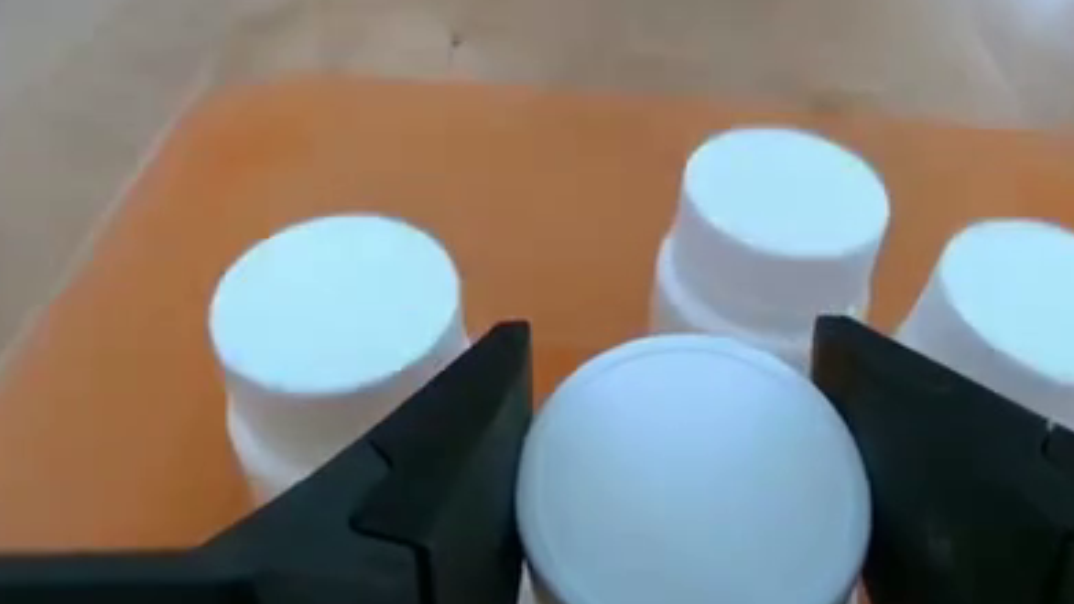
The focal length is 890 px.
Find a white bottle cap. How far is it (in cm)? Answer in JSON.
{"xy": [690, 484], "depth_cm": 8.3}
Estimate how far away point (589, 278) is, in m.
0.228
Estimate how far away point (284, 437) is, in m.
0.125
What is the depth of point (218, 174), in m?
0.254
